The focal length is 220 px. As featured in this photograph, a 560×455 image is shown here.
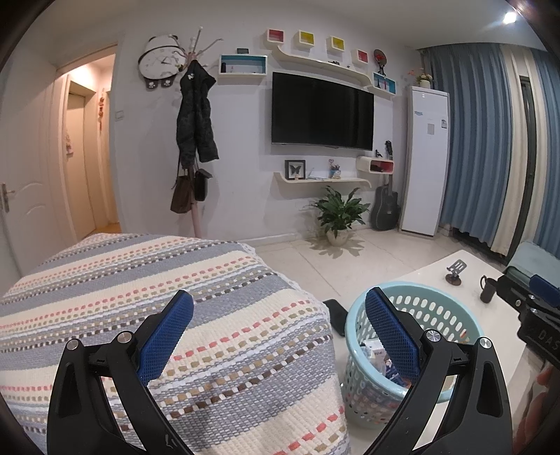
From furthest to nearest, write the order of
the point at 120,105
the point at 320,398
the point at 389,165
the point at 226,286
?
the point at 389,165 > the point at 120,105 > the point at 226,286 > the point at 320,398

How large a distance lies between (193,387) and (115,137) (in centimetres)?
187.2

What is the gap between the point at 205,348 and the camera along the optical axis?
0.602ft

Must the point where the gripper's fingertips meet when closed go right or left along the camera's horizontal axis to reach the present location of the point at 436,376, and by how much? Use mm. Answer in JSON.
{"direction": "right", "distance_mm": 47}

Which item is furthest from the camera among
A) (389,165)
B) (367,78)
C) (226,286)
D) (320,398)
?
(389,165)

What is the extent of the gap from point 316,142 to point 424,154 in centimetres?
127.4

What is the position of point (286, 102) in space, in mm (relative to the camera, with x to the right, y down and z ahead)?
(58, -1062, 1552)

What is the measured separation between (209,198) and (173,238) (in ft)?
4.534

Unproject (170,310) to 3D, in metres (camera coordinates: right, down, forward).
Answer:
(-0.050, 0.036, 0.085)

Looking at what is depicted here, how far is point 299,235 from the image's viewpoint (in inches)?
83.03

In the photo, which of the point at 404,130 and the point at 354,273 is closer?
the point at 354,273

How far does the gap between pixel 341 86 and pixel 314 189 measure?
3.450 feet

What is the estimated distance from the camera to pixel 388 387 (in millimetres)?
186

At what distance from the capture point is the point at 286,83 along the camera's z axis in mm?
1479

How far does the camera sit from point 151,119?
1292 millimetres

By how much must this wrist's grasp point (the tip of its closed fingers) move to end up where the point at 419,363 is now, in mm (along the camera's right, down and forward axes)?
(49, 12, -77)

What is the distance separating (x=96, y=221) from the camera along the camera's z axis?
7.837 ft

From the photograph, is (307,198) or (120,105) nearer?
(120,105)

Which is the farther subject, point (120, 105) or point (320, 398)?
point (120, 105)

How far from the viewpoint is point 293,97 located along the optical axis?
155.0 cm

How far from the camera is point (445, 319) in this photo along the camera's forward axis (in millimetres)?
325

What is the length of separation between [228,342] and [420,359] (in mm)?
186

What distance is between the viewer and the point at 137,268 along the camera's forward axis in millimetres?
291

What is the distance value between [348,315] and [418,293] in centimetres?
18.4

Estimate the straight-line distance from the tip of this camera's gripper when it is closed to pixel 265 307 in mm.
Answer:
129

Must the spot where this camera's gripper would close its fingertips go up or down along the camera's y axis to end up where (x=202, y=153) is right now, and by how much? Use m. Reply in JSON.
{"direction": "up", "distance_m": 0.511}

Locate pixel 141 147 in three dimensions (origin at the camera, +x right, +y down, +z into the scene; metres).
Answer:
(-1.086, -0.658, 1.348)
